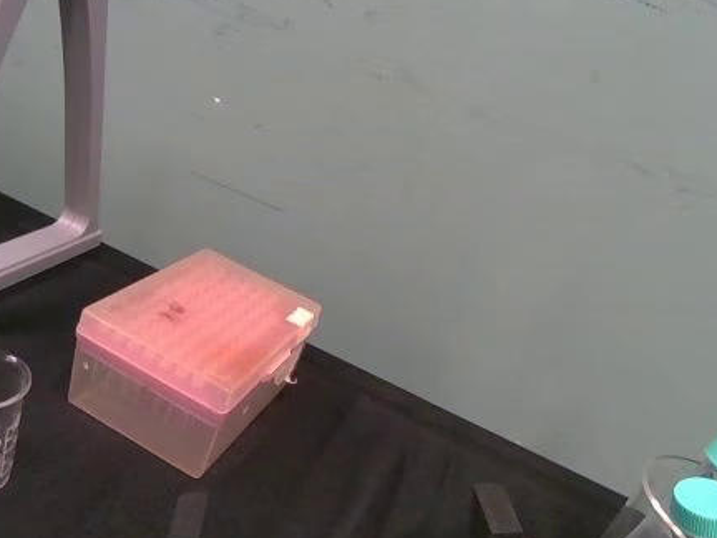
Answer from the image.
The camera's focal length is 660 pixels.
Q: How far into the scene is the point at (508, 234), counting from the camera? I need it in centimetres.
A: about 66.4 centimetres
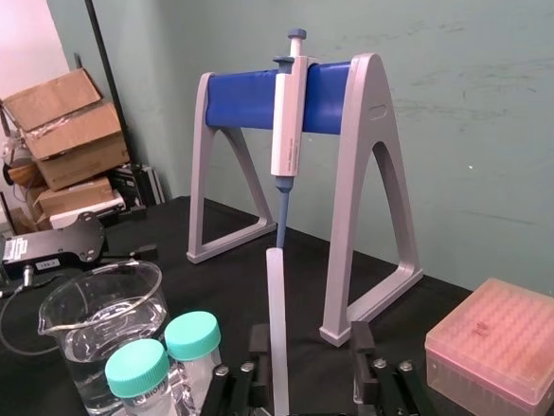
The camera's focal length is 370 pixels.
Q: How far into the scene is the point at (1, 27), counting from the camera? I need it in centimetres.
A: about 204.4 centimetres
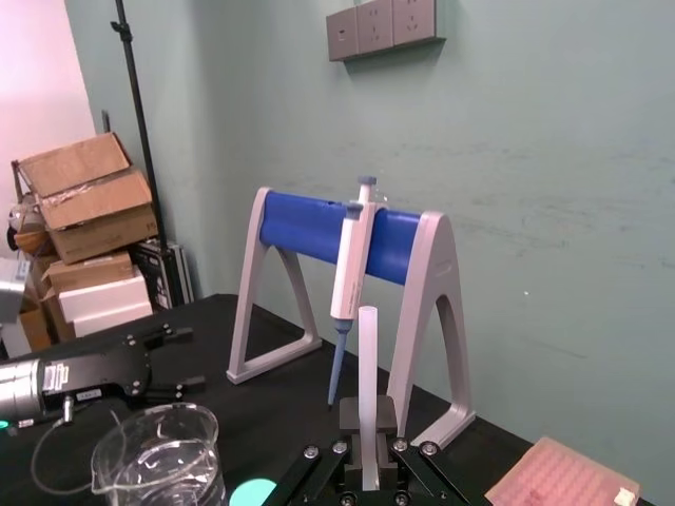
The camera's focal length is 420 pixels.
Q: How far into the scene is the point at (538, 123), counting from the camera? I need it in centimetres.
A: about 63.5 centimetres
